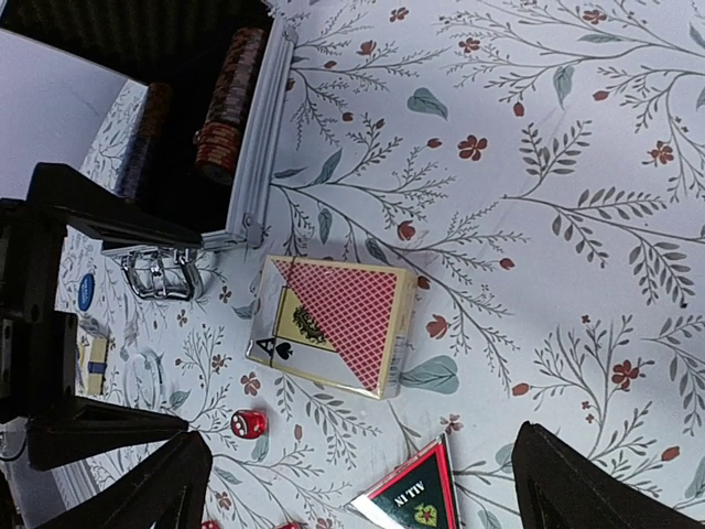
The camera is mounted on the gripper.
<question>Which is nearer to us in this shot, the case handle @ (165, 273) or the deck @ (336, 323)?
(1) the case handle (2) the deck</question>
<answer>(2) the deck</answer>
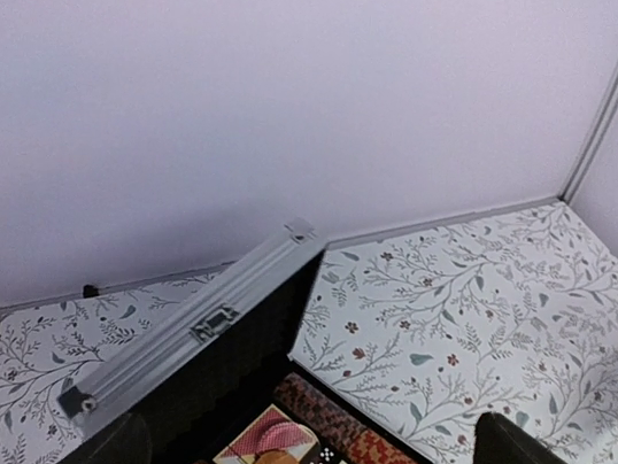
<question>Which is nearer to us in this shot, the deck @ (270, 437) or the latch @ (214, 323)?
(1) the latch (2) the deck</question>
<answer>(1) the latch</answer>
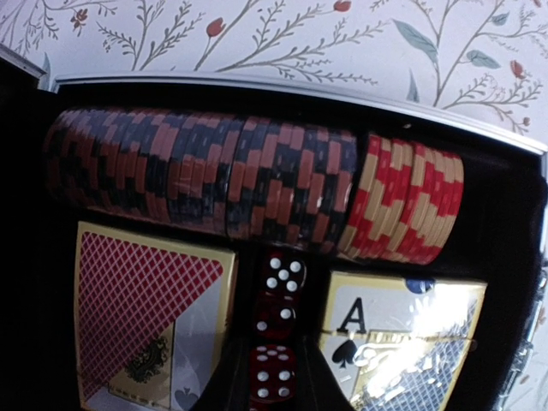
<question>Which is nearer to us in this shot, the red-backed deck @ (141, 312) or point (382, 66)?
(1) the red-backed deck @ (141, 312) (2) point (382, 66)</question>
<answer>(1) the red-backed deck @ (141, 312)</answer>
